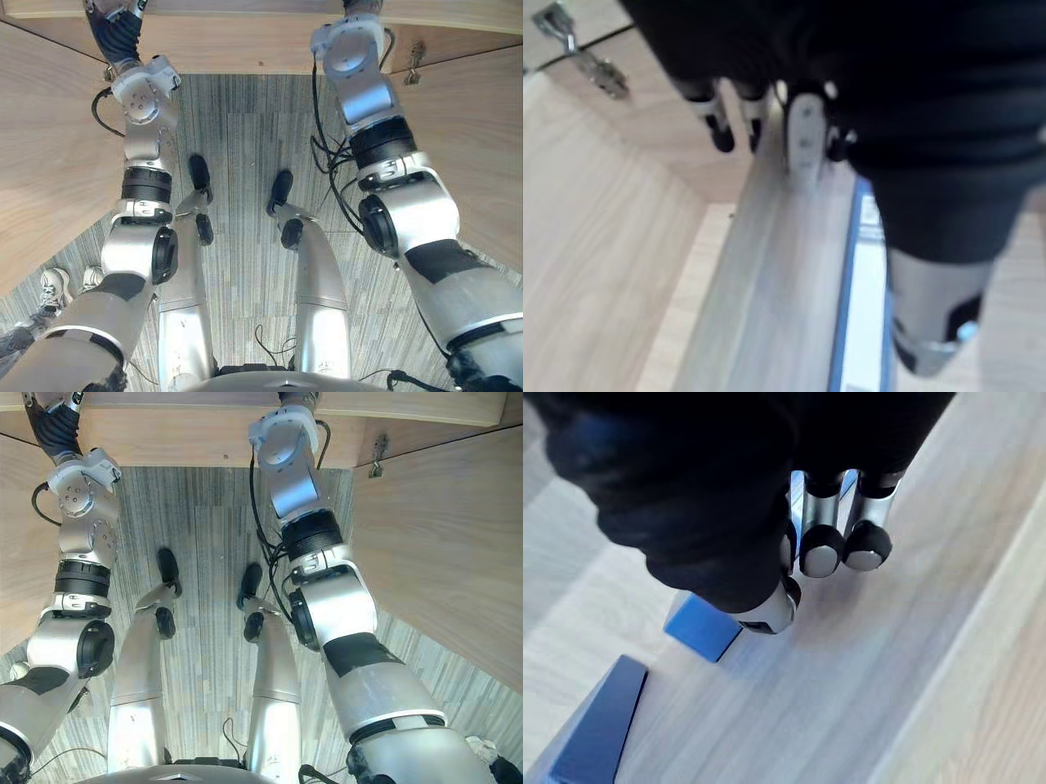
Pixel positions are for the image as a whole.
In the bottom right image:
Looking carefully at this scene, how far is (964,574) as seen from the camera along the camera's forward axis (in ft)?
0.31

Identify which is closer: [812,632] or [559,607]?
[812,632]

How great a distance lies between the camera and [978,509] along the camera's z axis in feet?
0.35

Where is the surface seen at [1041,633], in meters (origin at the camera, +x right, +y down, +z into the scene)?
(0.095, 0.013, 0.087)

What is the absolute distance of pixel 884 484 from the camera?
0.324ft

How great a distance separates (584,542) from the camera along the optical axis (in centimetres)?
34.1

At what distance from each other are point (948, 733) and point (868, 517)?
9.0cm

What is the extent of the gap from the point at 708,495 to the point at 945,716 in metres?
0.10

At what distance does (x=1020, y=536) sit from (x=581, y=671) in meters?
0.50

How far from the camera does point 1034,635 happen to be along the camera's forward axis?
0.09 m

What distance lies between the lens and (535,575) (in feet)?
1.08

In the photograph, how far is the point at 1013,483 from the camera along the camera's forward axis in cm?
10.4

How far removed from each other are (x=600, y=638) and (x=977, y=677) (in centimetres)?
44.3

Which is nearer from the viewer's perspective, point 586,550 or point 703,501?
point 703,501

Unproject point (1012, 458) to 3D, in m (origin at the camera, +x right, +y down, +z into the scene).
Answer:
(0.110, -0.065, 0.112)

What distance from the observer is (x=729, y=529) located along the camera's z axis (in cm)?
5.4

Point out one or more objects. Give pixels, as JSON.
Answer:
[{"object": "folder", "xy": [699, 628]}, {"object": "pale wooden shelf", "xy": [890, 662]}, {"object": "darker blue panel", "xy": [597, 727]}]

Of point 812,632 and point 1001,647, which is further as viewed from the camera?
point 812,632
